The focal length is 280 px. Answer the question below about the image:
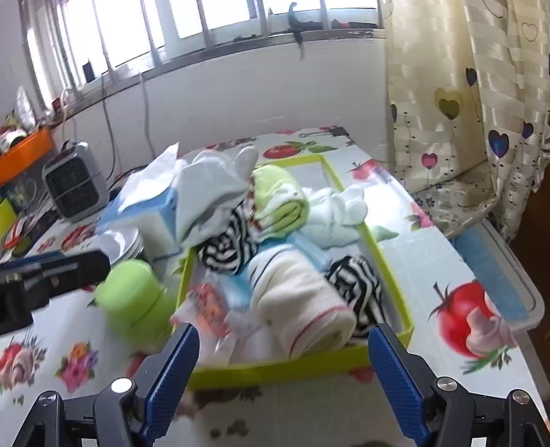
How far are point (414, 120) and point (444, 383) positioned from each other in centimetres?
64.6

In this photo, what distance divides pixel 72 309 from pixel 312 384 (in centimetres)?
27.6

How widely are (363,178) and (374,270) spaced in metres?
0.189

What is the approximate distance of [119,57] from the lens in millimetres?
606

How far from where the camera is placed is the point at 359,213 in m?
0.228

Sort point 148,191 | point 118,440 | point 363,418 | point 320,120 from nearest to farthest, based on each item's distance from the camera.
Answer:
1. point 118,440
2. point 363,418
3. point 148,191
4. point 320,120

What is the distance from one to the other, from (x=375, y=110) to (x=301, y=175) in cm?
40.8

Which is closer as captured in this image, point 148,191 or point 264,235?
point 264,235

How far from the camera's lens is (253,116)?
664 mm

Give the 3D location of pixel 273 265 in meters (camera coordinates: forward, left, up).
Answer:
(0.171, 0.001, -0.025)

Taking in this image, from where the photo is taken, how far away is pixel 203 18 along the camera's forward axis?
0.528 m

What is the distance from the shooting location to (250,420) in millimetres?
143

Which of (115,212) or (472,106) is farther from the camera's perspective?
(472,106)

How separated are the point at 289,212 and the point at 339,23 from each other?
616mm

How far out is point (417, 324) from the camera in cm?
17.6

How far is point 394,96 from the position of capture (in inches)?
22.05

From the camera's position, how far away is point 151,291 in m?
0.180

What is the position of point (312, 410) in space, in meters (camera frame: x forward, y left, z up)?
(0.143, -0.023, -0.113)

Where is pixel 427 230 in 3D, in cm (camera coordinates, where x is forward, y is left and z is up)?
(24.7, -14.8, -0.4)

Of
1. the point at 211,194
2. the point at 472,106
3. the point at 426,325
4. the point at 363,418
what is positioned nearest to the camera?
the point at 363,418

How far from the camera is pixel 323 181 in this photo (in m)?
0.349

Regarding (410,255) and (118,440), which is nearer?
(118,440)

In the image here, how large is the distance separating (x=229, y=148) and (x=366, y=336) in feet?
1.576
